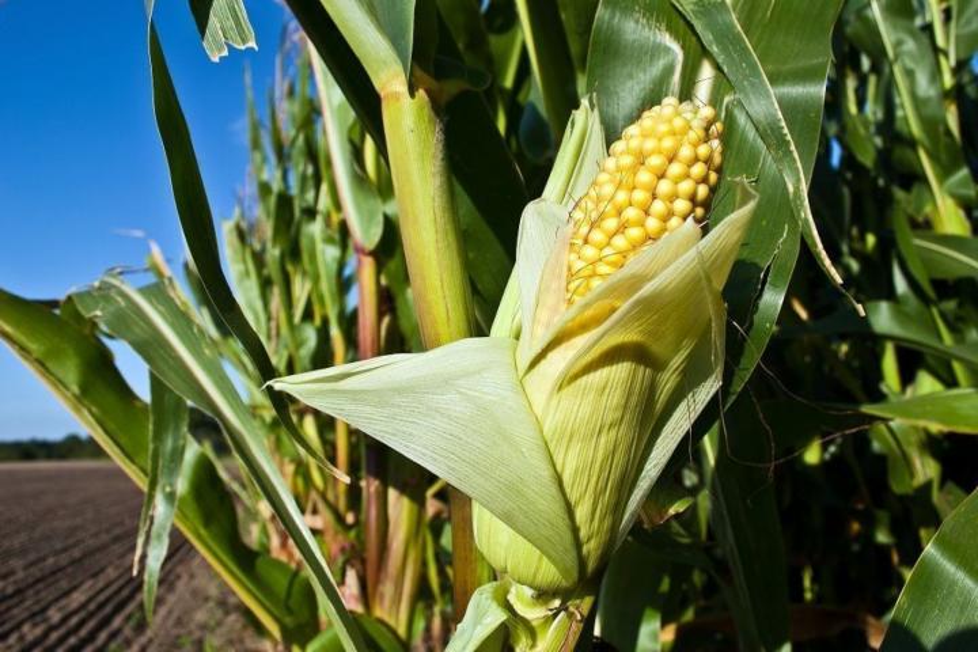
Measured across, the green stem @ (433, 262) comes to 0.022 m.
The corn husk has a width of 0.082 m.
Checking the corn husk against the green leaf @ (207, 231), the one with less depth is the corn husk.
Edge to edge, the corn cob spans 0.043 m.
